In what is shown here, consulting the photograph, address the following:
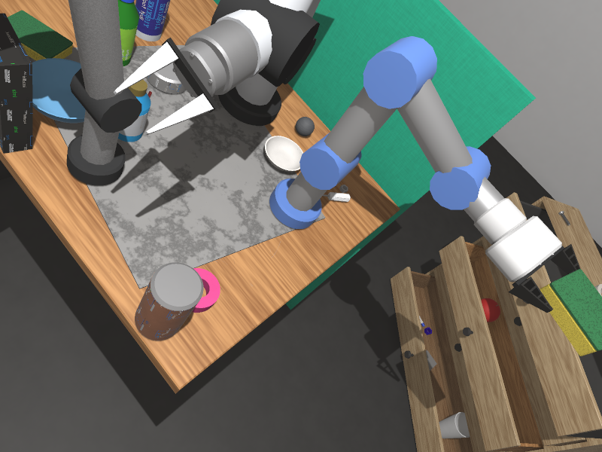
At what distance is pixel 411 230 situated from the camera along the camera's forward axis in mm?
2035

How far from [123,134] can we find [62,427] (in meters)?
0.76

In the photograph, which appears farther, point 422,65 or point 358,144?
point 358,144

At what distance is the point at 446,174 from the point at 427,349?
3.831ft

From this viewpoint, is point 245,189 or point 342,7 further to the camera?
point 342,7

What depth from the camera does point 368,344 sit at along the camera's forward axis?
62.74 inches

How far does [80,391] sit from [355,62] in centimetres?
103.9

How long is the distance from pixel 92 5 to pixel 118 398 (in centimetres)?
100.2

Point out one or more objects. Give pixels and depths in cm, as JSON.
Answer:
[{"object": "sponge", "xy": [39, 38], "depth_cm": 77.3}, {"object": "ball", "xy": [305, 126], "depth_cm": 97.0}, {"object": "screwdriver", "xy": [338, 196], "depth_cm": 92.9}, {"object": "bowl", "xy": [283, 153], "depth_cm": 93.6}]

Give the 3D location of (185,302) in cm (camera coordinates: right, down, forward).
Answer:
(-14.2, 9.4, 54.5)

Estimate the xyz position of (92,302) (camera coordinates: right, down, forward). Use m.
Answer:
(-0.585, 0.214, 1.240)

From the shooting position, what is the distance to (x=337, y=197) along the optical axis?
92.9 centimetres

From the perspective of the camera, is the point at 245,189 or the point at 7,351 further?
the point at 7,351

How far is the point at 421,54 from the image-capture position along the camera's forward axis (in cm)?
58.4

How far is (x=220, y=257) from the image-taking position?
29.13 inches

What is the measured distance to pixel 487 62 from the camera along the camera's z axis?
0.80 metres

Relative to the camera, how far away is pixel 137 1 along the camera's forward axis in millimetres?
881

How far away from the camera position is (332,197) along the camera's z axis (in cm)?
92.4
